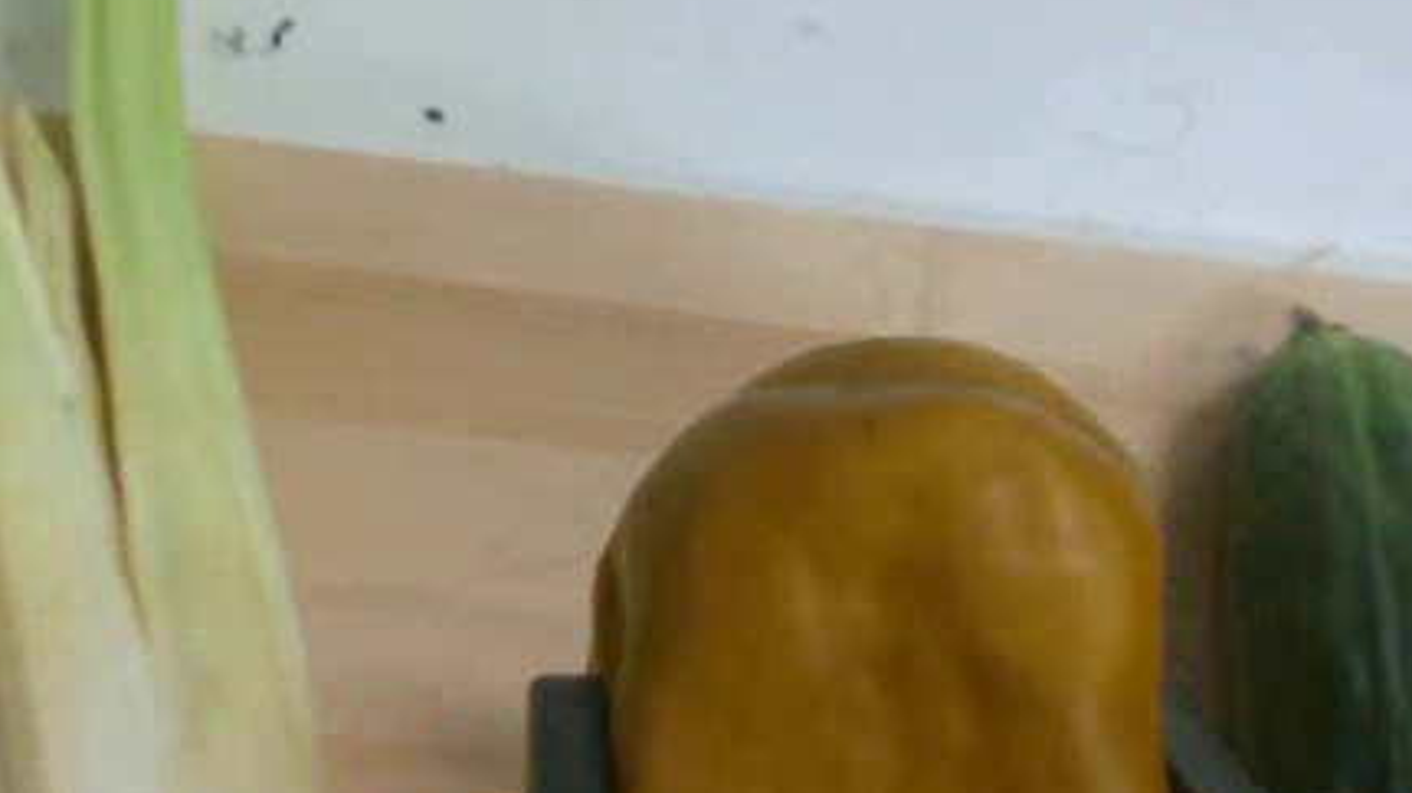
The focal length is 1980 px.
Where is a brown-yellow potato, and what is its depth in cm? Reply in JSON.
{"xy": [889, 696], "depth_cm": 14.8}
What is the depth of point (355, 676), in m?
0.29
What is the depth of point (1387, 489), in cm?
25.9
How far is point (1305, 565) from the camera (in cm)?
26.3
